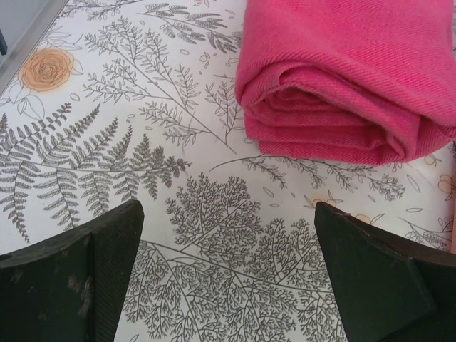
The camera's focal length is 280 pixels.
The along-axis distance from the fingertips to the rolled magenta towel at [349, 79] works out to 34 mm.
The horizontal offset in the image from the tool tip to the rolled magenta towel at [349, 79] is 55 mm to the right.
